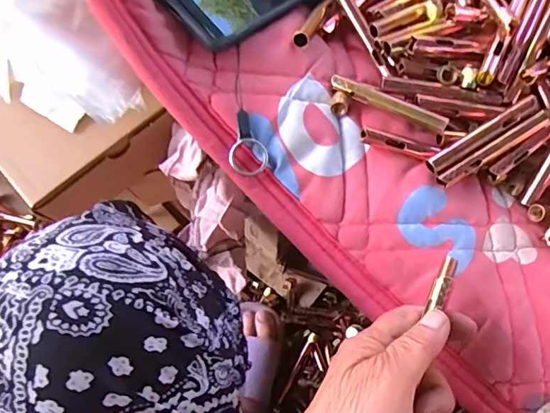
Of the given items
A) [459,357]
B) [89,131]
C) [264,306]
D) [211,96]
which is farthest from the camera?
[264,306]

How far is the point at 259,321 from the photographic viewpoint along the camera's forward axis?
0.585 metres

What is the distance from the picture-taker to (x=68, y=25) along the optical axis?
0.989ft

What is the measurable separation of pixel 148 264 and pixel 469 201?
207 mm

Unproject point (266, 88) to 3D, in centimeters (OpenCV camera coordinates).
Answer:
(-0.5, -7.9, 31.1)

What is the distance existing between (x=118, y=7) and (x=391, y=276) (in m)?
0.238

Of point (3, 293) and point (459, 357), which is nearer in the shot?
point (3, 293)

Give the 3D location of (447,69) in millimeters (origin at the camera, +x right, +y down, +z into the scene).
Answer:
(118, -93, 299)

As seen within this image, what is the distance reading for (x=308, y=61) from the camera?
321 millimetres

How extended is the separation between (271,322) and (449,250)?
0.346m

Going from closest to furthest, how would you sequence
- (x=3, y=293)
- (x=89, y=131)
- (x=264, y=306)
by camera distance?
1. (x=3, y=293)
2. (x=89, y=131)
3. (x=264, y=306)

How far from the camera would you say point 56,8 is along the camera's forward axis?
302 mm

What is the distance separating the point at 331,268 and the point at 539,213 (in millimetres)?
150

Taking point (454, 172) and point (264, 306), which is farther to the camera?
point (264, 306)

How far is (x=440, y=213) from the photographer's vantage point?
0.950 ft

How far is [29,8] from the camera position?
0.954ft

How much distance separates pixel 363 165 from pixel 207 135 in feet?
0.343

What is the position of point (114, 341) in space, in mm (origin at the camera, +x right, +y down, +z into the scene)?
(-73, 63, 214)

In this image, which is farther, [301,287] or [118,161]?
[301,287]

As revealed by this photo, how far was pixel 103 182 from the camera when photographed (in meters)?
0.429

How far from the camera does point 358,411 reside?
19.7 cm

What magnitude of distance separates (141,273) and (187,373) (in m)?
0.058

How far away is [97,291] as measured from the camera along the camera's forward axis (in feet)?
0.708
